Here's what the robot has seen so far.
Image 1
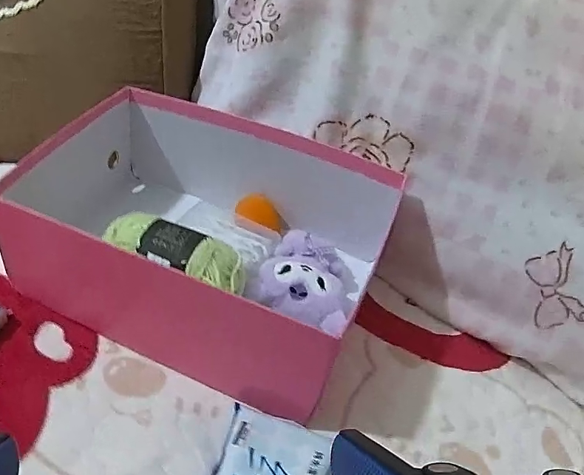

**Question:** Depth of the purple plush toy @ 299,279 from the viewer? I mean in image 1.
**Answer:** 45 cm

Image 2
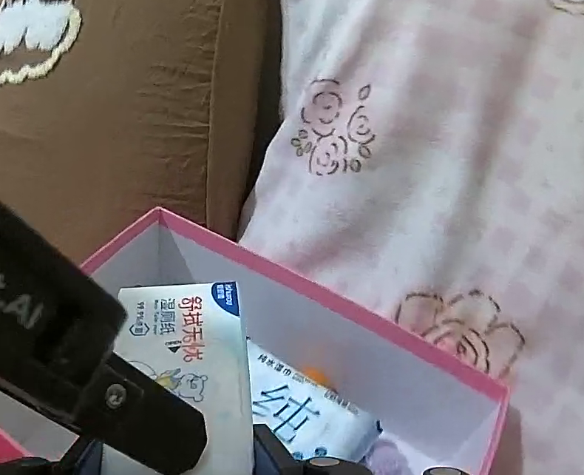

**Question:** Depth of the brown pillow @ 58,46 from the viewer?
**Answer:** 40 cm

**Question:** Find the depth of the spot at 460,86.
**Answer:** 32 cm

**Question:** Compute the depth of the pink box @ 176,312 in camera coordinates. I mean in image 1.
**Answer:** 36 cm

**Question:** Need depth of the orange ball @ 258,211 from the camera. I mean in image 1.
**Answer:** 52 cm

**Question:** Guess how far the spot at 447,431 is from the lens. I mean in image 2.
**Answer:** 37 cm

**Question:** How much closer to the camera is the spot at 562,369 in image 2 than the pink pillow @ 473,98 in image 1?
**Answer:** 12 cm

